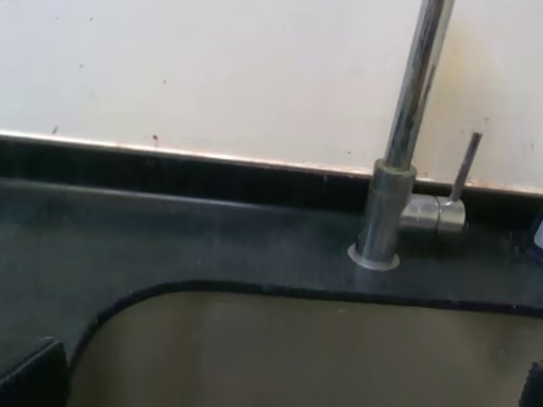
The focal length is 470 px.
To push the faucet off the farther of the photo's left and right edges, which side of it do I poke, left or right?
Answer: right
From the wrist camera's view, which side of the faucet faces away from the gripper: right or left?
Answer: right
